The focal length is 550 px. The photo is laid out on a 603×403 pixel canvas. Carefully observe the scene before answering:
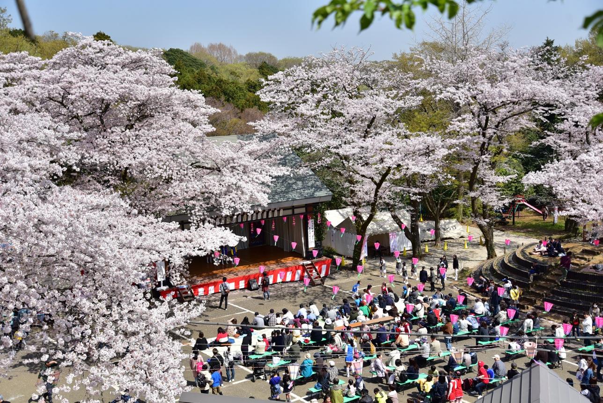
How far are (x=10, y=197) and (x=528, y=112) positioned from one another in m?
23.6

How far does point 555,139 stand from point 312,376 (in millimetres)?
21977

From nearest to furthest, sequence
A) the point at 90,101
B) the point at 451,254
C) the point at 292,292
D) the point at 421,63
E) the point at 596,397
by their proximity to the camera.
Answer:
the point at 596,397
the point at 90,101
the point at 292,292
the point at 451,254
the point at 421,63

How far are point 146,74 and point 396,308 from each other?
13.3 metres

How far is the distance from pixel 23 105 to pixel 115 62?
3888 mm

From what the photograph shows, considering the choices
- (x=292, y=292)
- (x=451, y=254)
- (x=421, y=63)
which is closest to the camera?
(x=292, y=292)

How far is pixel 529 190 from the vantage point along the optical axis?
132ft

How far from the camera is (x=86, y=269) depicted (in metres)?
13.0

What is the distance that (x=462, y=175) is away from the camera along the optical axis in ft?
111

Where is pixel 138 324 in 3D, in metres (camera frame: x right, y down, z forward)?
(-3.96, 3.00, 13.45)

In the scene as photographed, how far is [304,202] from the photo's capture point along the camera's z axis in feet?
88.0

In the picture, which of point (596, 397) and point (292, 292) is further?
point (292, 292)

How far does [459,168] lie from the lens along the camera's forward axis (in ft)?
93.0

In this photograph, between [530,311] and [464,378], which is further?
[530,311]

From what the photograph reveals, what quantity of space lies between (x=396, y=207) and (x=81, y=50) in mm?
18323

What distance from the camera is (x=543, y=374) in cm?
727

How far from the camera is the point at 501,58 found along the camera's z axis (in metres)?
36.5

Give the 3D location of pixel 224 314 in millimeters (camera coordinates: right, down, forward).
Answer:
(-3048, 4456, 21891)

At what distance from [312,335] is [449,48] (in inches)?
1113

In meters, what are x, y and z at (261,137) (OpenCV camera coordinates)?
(-2.11, -3.39, 29.12)

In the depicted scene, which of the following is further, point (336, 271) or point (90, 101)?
point (336, 271)

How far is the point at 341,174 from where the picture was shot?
1120 inches

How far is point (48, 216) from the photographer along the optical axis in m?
12.4
